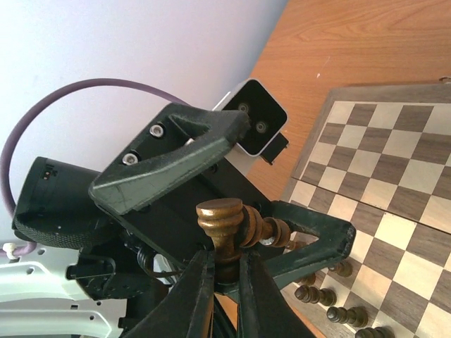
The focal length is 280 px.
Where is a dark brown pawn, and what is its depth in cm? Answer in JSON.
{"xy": [306, 293], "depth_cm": 26.2}
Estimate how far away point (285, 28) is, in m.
0.61
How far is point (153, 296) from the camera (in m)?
0.41
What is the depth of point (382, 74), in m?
0.37
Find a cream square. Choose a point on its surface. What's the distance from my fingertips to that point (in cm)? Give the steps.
Where the fingertips would meet: at (229, 261), depth ≈ 9.6 cm
Cream square: at (417, 274), depth ≈ 23.8 cm
Ahead = object depth − fingertip depth = 23.8 − 9.6 = 14.2 cm
Right of the fingertips ≈ 16.7 cm
Down from the fingertips ≈ 6.1 cm
Total distance = √(ahead² + right² + down²) = √(14.2² + 16.7² + 6.1²) = 22.8 cm
